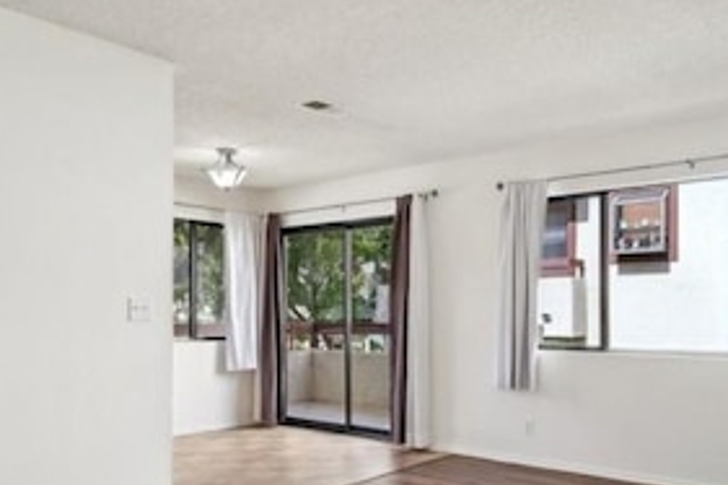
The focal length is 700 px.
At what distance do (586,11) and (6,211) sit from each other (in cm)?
266

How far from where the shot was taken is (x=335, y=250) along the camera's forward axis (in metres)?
7.29

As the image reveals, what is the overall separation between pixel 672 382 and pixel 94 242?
3748 mm

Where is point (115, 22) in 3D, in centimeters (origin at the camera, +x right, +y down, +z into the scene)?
(-112, -97, 330)

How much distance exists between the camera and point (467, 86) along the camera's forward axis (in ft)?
13.7

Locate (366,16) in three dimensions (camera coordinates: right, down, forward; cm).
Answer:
(2, -97, 321)

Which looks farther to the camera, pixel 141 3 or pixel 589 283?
pixel 589 283

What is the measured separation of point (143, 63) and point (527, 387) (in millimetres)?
3482

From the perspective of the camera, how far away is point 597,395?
4.98 meters

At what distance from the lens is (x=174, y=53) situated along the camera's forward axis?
3662 mm

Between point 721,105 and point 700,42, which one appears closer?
point 700,42

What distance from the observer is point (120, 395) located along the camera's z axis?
340cm

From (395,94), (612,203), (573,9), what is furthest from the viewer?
(612,203)

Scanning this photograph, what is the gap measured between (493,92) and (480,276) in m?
1.93

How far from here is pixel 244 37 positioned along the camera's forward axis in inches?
136

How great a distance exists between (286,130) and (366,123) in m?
0.62

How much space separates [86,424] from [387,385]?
4218 mm

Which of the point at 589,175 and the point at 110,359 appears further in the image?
the point at 589,175

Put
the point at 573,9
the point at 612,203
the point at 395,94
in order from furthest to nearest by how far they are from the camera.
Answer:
the point at 612,203 → the point at 395,94 → the point at 573,9

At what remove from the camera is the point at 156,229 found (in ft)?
11.9

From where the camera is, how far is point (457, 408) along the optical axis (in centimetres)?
583

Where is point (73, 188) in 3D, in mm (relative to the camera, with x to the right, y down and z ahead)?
(-1350, -234, 3330)

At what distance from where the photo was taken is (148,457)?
3.48 meters
